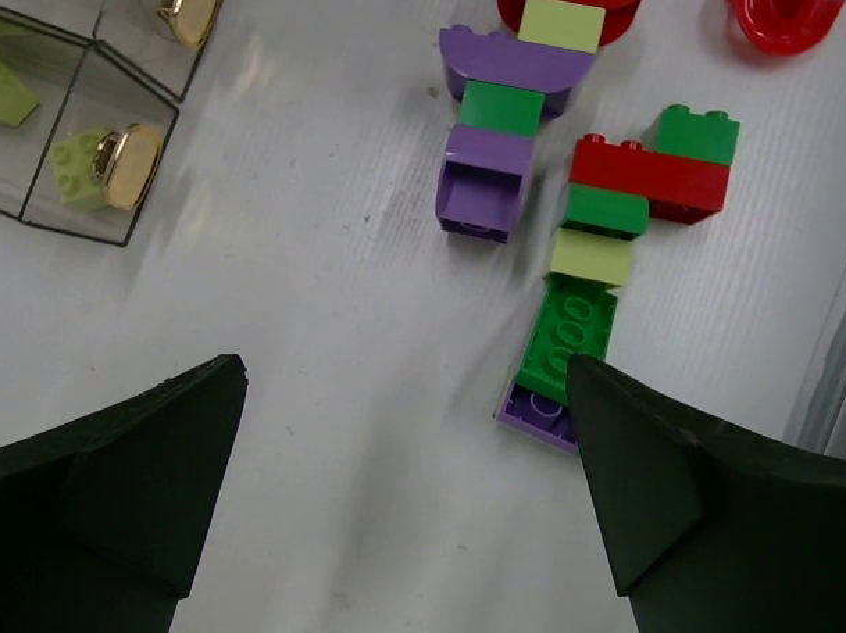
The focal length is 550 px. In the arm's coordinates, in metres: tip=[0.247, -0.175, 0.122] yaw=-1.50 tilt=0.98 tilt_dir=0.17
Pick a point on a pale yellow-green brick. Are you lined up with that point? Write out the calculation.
Pale yellow-green brick: pixel (567, 25)
Where the gripper would land if it went straight down: (443, 360)
Gap right in the picture ≈ 0.056 m
Gap up in the picture ≈ 0.134 m
Picture right, in the arm's axes = (cos(yaw), sin(yaw)) = (cos(-1.50), sin(-1.50)) = (0.071, -0.997)
Picture up, in the arm's axes = (-sin(yaw), cos(yaw)) = (0.997, 0.071)
Move = gap right · picture right + gap up · picture up = 0.056 · (0.071, -0.997) + 0.134 · (0.997, 0.071) = (0.138, -0.046) m
Target = tip + move = (0.247, -0.175) + (0.138, -0.046) = (0.385, -0.221) m
Distance to move = √(0.138² + (-0.046)²) = 0.145 m
Lined up (within 0.02 m)? 0.145 ≥ 0.02, so no
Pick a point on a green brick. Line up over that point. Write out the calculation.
Green brick: pixel (499, 108)
Where the gripper would land if it went straight down: (443, 360)
Gap right in the picture ≈ 0.028 m
Gap up in the picture ≈ 0.101 m
Picture right, in the arm's axes = (cos(yaw), sin(yaw)) = (cos(-1.50), sin(-1.50)) = (0.071, -0.997)
Picture up, in the arm's axes = (-sin(yaw), cos(yaw)) = (0.997, 0.071)
Move = gap right · picture right + gap up · picture up = 0.028 · (0.071, -0.997) + 0.101 · (0.997, 0.071) = (0.103, -0.021) m
Target = tip + move = (0.247, -0.175) + (0.103, -0.021) = (0.350, -0.196) m
Distance to move = √(0.103² + (-0.021)²) = 0.105 m
Lined up before the move (within 0.02 m)? 0.105 ≥ 0.02, so no
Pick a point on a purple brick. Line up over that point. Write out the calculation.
Purple brick: pixel (496, 57)
Where the gripper would land if it went straight down: (443, 360)
Gap right in the picture ≈ 0.028 m
Gap up in the picture ≈ 0.122 m
Picture right, in the arm's axes = (cos(yaw), sin(yaw)) = (cos(-1.50), sin(-1.50)) = (0.071, -0.997)
Picture up, in the arm's axes = (-sin(yaw), cos(yaw)) = (0.997, 0.071)
Move = gap right · picture right + gap up · picture up = 0.028 · (0.071, -0.997) + 0.122 · (0.997, 0.071) = (0.124, -0.019) m
Target = tip + move = (0.247, -0.175) + (0.124, -0.019) = (0.371, -0.194) m
Distance to move = √(0.124² + (-0.019)²) = 0.125 m
Lined up before the move (within 0.02 m)? 0.125 ≥ 0.02, so no
